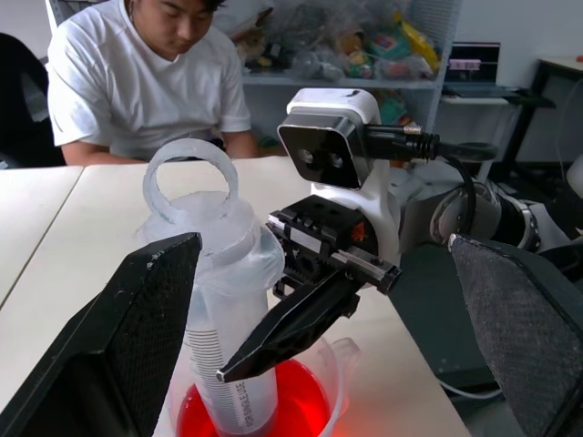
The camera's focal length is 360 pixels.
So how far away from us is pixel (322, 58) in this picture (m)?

1.453 m from the camera.

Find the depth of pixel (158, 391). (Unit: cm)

About 7.1 cm.

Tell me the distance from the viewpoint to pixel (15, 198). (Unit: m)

Close to 0.481 m.

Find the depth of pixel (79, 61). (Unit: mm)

It's about 739 mm away.

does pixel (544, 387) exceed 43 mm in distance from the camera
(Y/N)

Y

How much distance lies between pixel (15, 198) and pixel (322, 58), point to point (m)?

Roughly 1.265 m in a straight line.

